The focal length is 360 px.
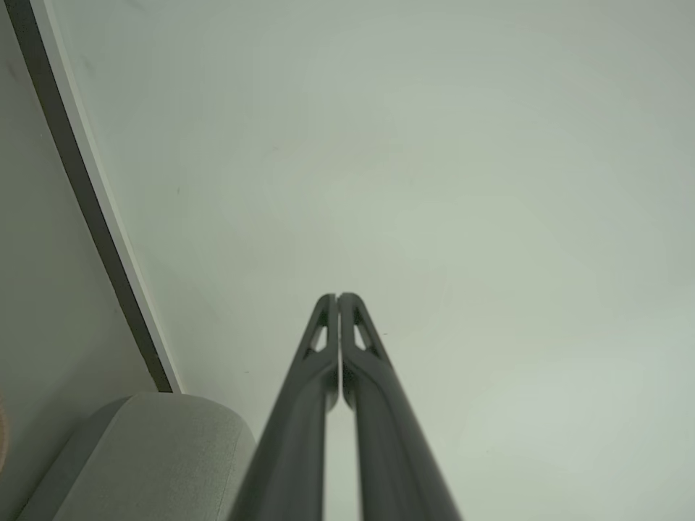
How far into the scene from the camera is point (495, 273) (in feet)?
2.391

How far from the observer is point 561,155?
609 mm

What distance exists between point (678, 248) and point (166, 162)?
3.190 feet

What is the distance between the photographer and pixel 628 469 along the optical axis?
110.1cm

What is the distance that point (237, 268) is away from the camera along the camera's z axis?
2.358 feet

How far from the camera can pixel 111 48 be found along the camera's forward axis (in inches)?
20.35

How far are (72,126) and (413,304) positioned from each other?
70.7 centimetres

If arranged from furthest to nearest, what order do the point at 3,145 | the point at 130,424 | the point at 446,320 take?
1. the point at 446,320
2. the point at 130,424
3. the point at 3,145

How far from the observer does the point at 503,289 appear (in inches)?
29.50

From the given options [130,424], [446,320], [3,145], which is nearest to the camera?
[3,145]

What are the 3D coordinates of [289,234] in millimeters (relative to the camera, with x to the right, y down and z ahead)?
(-109, -51, 680)

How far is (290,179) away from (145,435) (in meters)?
0.509

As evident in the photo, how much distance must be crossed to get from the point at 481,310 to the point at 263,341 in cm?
49.8

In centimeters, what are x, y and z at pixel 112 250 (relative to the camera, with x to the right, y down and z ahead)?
(-47.1, -2.2, 68.7)

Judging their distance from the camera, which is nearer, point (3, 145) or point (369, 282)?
point (3, 145)

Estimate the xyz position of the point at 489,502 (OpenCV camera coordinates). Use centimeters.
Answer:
(50.0, 84.9, 120.6)

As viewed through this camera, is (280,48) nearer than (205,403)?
Yes

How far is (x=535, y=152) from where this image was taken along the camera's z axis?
0.606 metres

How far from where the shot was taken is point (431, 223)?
0.673 metres

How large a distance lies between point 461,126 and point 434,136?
0.045 m

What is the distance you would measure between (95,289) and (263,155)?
1.466 feet

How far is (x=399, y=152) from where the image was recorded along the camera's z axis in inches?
23.87
